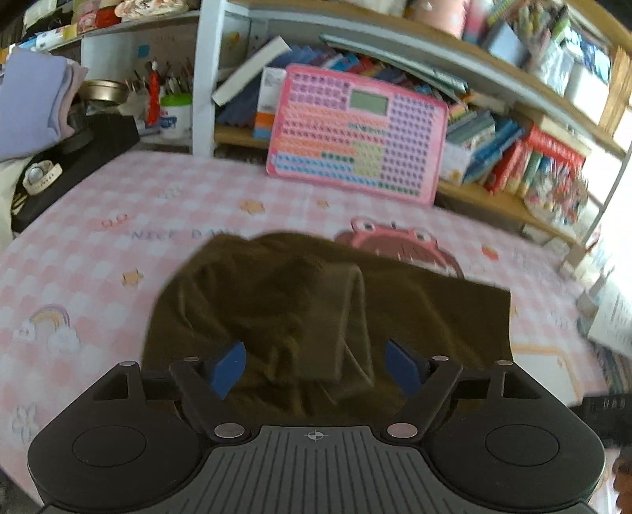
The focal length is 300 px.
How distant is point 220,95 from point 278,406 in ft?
1.592

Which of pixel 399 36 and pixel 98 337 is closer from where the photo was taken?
pixel 98 337

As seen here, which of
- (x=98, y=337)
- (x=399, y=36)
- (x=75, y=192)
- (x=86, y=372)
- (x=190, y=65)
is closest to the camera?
(x=86, y=372)

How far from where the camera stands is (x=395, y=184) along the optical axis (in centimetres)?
50.2

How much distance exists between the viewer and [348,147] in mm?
478

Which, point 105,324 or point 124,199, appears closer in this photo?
point 105,324

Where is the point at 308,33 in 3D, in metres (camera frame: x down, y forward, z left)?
(-0.575, 0.535, 0.021)

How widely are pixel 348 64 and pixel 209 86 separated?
25.9 cm

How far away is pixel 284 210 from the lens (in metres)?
0.417

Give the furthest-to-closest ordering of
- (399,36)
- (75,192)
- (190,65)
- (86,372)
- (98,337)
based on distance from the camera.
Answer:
1. (190,65)
2. (399,36)
3. (75,192)
4. (98,337)
5. (86,372)

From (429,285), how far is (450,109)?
15.83 inches

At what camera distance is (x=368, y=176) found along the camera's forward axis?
0.495m

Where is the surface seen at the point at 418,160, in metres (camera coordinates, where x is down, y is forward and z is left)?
(-0.206, 0.490, -0.186)

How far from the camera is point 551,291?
0.411m

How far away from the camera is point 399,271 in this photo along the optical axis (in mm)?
329

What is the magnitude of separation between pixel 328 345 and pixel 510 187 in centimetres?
68.1

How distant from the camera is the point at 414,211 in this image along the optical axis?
49.6cm

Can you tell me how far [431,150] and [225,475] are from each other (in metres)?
0.563

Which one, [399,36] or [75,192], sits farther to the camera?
[399,36]

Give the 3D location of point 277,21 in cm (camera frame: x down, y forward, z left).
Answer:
(-62.7, 53.2, 10.0)

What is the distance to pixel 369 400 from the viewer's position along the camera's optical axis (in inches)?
8.52

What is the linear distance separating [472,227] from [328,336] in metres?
0.441

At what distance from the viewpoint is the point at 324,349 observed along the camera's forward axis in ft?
0.666
